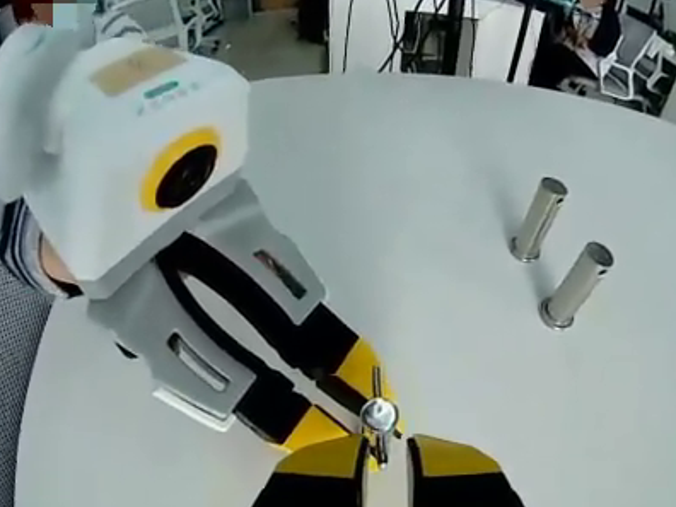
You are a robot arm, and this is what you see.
Please report the distance between the lens and the spot at pixel column 494, row 410. Report lengths in inches. No need to be exact. Return JSON.
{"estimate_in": 7}
Find the real distance, not the image one, between the spot at pixel column 238, row 407 and the spot at pixel column 99, row 475. Report lengths in inches. No need to be exact. Return JSON.
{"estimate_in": 5}
what depth is the spot at pixel column 111, row 166 at
Report lengths in inches. No need to be exact. Return JSON.
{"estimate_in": 3}
Next: the spot at pixel column 99, row 475 or the spot at pixel column 238, row 407, which is closer to the camera? Return JSON.
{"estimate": "spot at pixel column 238, row 407"}
Tell me by how much the spot at pixel column 262, row 31 is farther from the camera than the spot at pixel column 180, row 74. Report lengths in inches. No need to be exact. Return JSON.
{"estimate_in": 138}
From the camera, how far is the spot at pixel column 565, row 239? Report lengths in inches. No need to be exact. Return JSON.
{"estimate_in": 10}
